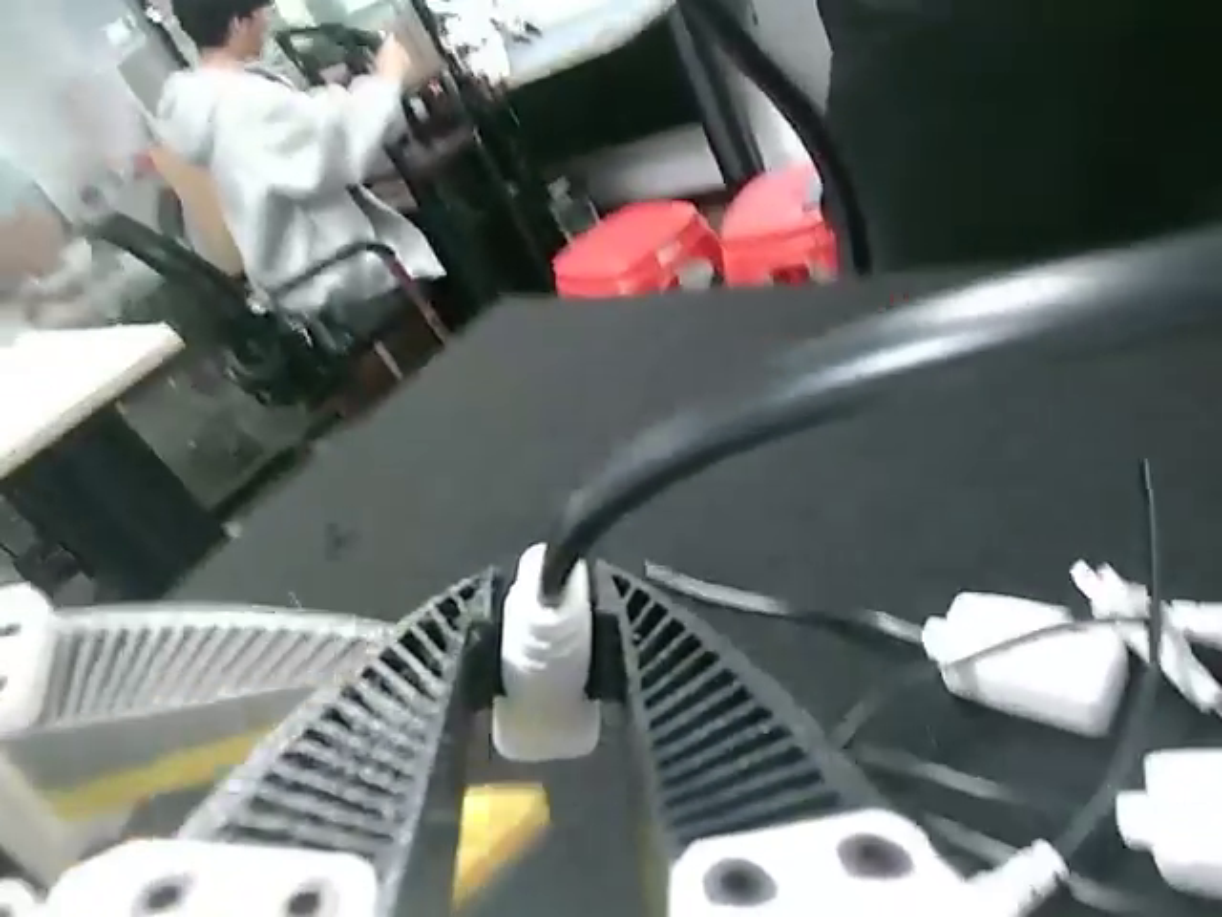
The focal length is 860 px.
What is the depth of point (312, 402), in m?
2.27
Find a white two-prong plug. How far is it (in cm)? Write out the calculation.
Location: (543, 658)
Edges: (501, 652), (590, 652)
Span in the image = 590 - 501 = 89 px
True span ~ 1.2 cm
Depth = focal length * true span / span in the image = 860 * 1.2 / 89 = 11.6 cm
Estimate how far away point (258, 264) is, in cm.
202.7
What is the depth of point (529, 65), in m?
2.24
